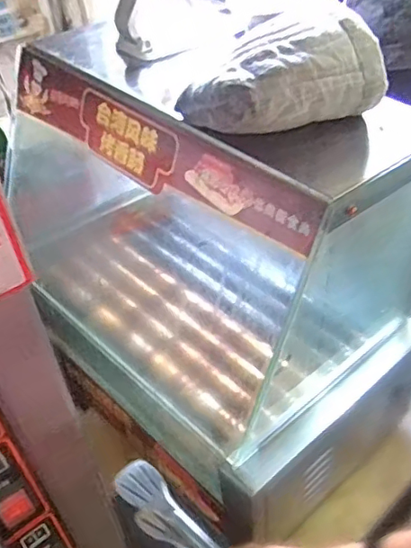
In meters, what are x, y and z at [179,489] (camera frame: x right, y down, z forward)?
(-0.035, 0.296, 0.732)

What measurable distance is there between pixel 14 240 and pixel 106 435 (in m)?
0.61

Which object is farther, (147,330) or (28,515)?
(147,330)

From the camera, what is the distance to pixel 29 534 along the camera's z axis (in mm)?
454

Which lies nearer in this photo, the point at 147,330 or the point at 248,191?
the point at 248,191

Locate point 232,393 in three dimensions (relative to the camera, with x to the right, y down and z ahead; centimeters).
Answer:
(3.4, 14.9, 66.6)

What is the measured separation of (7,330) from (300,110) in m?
0.31

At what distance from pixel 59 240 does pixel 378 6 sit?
1079mm

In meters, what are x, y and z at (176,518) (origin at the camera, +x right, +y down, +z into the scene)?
(-0.030, 0.262, 0.570)

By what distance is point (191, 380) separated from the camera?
2.243 feet

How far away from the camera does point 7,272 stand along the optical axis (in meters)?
0.31

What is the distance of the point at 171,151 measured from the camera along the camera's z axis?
1.923 ft

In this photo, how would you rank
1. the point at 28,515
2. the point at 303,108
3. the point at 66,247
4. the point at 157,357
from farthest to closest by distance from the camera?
1. the point at 66,247
2. the point at 157,357
3. the point at 303,108
4. the point at 28,515

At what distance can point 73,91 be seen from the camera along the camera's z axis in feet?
2.26

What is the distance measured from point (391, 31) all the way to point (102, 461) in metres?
1.30

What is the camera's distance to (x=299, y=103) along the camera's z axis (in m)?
0.50

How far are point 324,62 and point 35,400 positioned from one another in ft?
1.20

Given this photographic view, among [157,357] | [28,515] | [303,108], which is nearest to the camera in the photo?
[28,515]

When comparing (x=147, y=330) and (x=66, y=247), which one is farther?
(x=66, y=247)

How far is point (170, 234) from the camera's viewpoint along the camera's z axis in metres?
0.92

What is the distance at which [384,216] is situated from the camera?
1.751 ft

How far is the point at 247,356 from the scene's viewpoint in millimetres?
711

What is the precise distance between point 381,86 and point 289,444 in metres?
0.38
